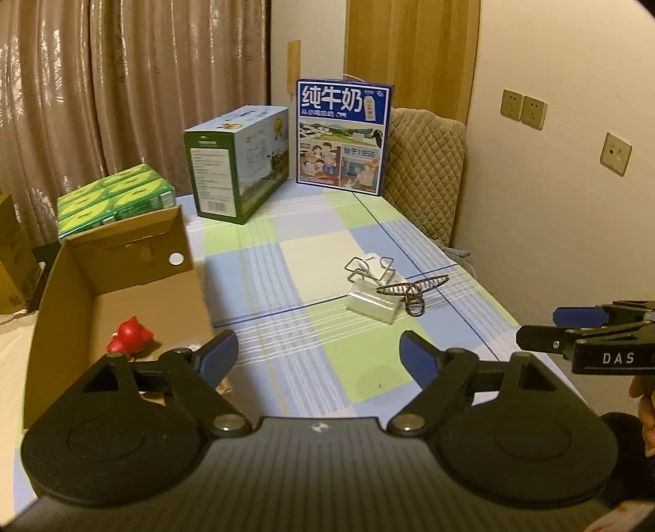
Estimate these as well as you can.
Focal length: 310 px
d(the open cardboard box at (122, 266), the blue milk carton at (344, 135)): 21.7 inches
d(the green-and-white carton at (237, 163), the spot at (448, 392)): 22.0 inches
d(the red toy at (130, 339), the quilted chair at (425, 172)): 35.1 inches
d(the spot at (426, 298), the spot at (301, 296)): 7.9 inches
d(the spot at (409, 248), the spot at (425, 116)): 19.0 inches
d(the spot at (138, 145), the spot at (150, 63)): 16.6 inches
